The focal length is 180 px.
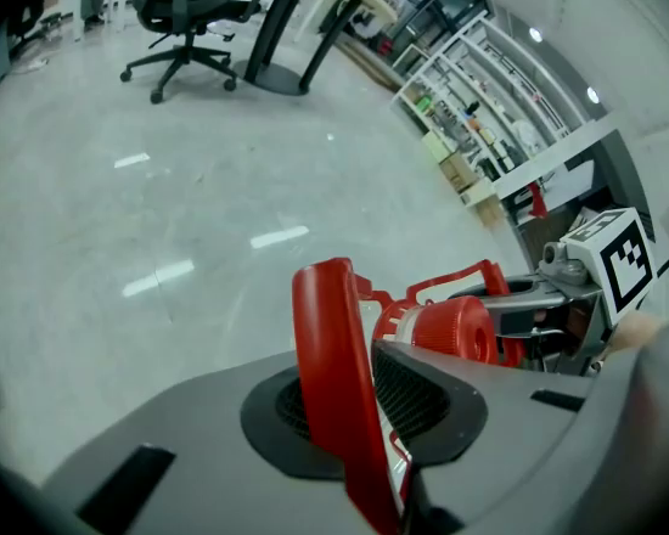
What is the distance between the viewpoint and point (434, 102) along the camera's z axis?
180.7cm

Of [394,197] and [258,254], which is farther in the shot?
[394,197]

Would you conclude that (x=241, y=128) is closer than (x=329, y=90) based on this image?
Yes

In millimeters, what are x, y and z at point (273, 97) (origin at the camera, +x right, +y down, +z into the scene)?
(-391, -984, 812)

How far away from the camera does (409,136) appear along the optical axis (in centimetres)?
167.4

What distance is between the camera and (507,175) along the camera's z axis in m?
1.490

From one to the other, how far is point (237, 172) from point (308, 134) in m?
0.491

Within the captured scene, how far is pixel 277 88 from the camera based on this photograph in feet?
2.772

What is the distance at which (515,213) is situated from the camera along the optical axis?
9.414 ft

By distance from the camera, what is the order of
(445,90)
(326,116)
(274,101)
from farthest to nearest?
(445,90) → (326,116) → (274,101)

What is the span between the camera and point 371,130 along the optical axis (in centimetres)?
122.8

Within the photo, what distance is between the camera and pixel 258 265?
544 millimetres

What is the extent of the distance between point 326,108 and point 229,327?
1.413m

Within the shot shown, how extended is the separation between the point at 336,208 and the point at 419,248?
54.4 cm

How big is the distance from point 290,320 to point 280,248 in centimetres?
22.9

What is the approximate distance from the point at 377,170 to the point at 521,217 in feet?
14.025

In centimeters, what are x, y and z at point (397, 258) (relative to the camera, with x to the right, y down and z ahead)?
(30.2, -4.2, 85.3)

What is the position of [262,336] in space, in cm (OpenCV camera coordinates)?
(-20.0, 19.1, 48.7)

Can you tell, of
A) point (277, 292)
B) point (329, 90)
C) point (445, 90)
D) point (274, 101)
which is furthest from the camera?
point (445, 90)

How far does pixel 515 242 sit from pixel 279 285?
3425mm

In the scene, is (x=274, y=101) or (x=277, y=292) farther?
(x=274, y=101)

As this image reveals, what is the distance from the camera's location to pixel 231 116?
0.643m

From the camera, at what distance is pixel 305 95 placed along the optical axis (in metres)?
0.976
